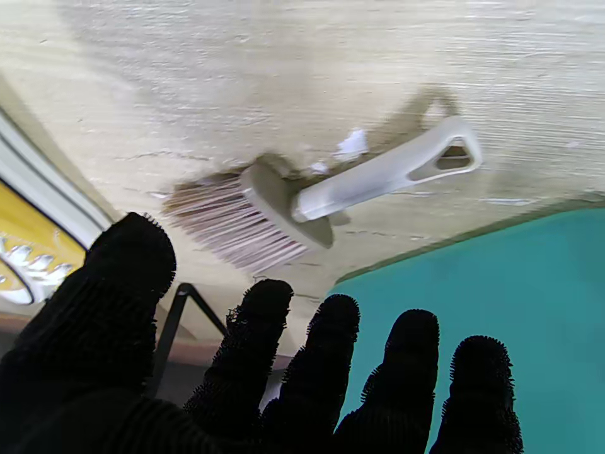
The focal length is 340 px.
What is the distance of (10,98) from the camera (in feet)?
0.597

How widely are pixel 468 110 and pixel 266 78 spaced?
89 mm

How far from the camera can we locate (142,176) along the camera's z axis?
225mm

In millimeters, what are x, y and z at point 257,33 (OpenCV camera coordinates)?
(-18, -77, 140)

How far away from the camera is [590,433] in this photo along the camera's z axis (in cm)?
14.2

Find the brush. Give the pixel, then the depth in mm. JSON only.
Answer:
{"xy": [283, 207], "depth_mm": 191}

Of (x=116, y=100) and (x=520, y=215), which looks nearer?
(x=116, y=100)

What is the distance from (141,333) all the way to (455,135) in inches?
5.99

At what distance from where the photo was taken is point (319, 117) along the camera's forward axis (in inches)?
6.66

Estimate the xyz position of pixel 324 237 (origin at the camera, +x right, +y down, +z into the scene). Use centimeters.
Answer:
(1.2, 0.7, 21.0)

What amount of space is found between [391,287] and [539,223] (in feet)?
0.316

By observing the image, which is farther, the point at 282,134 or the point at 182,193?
the point at 182,193

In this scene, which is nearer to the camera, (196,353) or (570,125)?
(570,125)

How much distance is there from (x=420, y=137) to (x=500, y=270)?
0.092m

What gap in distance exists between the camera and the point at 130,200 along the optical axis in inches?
9.81

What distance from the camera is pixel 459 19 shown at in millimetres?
128

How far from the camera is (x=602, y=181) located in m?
0.181

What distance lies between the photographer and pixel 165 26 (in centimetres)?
14.1
